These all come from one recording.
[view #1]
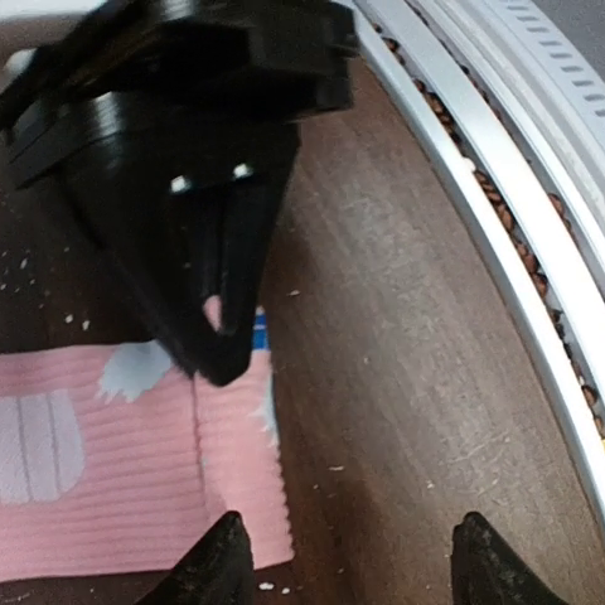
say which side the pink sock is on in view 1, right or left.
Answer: left
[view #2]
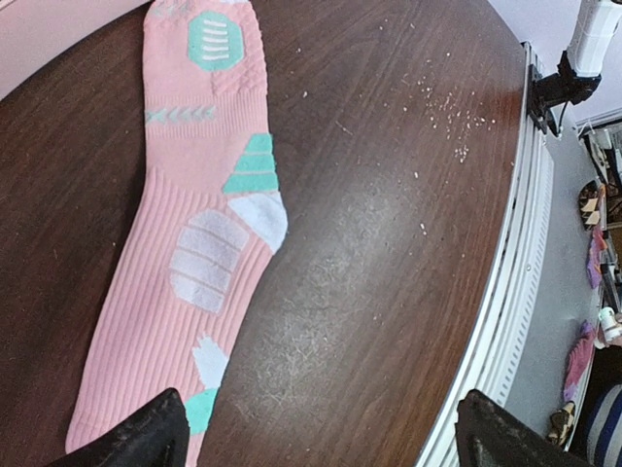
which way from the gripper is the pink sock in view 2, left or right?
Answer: left
